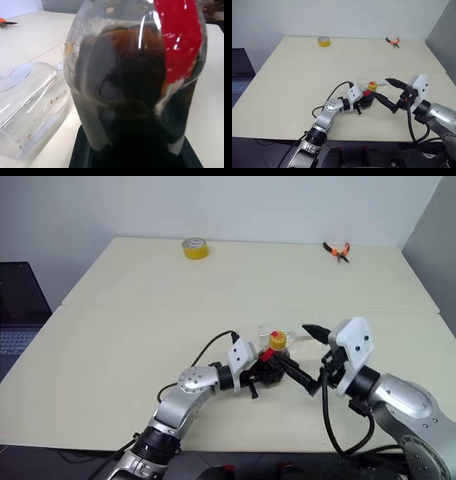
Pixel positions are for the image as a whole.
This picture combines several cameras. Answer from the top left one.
> Pick the nearer of point (215, 162) and point (17, 125).
It's point (215, 162).
> What's the camera's distance to point (49, 109)?
Depth: 18 centimetres.
> Tell me the distance between the camera and point (76, 120).
17 centimetres.
> depth check: point (27, 155) vs point (194, 125), which is farther
It's point (194, 125).
> What's the camera depth reading for point (32, 138)?
About 15 centimetres from the camera.
